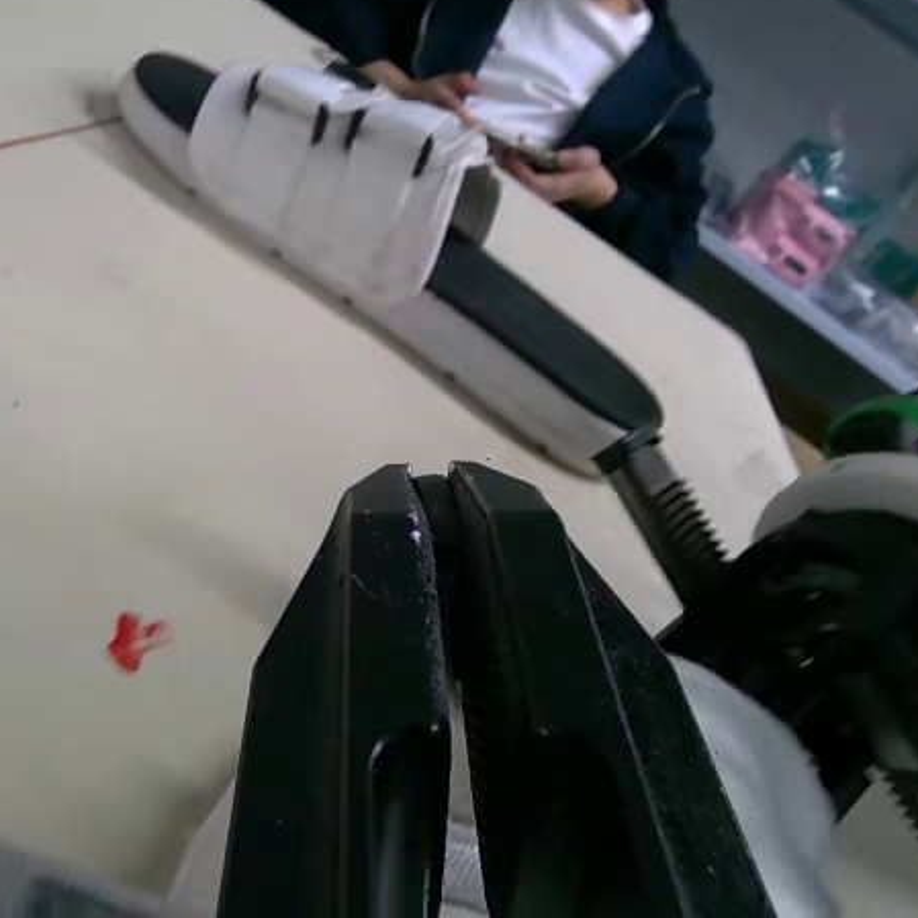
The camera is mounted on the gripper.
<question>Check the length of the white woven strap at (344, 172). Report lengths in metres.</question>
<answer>0.104</answer>
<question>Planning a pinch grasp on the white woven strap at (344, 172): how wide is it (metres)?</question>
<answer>0.067</answer>
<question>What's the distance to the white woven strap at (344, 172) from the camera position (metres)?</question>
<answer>0.301</answer>
